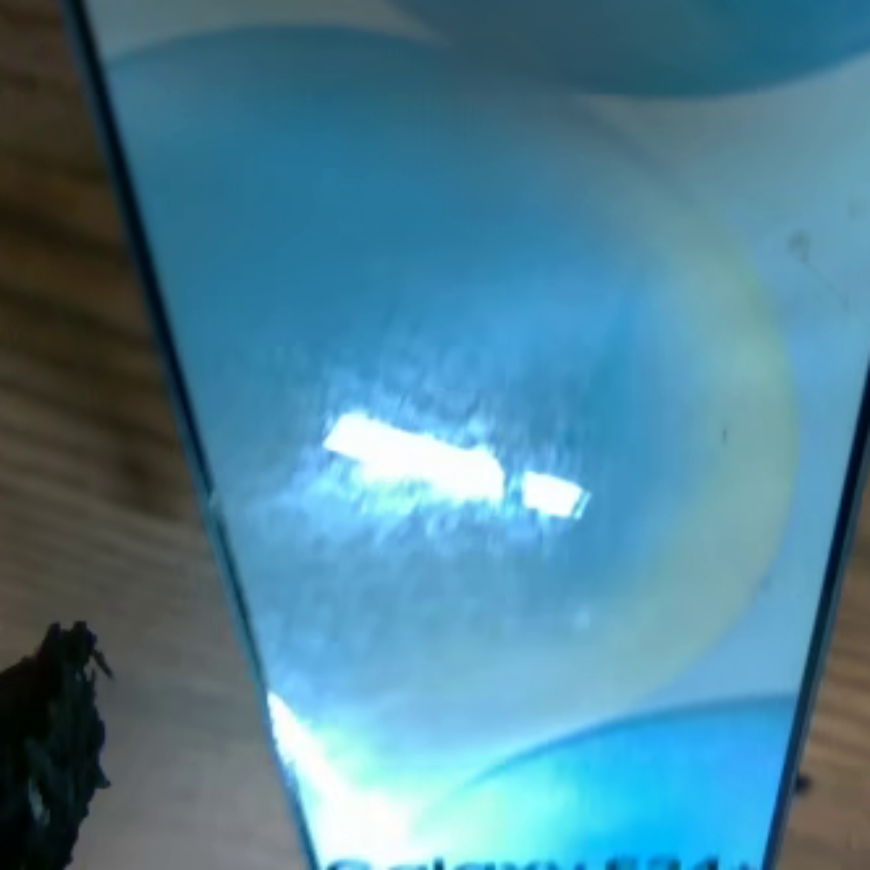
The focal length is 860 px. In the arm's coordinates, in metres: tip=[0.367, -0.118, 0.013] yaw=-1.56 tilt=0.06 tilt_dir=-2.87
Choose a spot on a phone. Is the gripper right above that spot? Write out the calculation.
Phone: at (520, 158)
Where the gripper would land: (498, 610)
Offset right in the picture ≈ 0.003 m
Offset up in the picture ≈ 0.057 m
Picture right, in the arm's axes = (cos(yaw), sin(yaw)) = (cos(-1.56), sin(-1.56)) = (0.011, -1.000)
Picture up, in the arm's axes = (-sin(yaw), cos(yaw)) = (1.000, 0.011)
Move = offset right × picture right + offset up × picture up = 0.003 × (0.011, -1.000) + 0.057 × (1.000, 0.011) = (0.057, -0.002) m
Target = tip + move = (0.367, -0.118) + (0.057, -0.002) = (0.424, -0.120) m
Distance to move = √(0.057² + (-0.002)²) = 0.057 m
Lined up (within 0.02 m)? 0.057 ≥ 0.02, so no
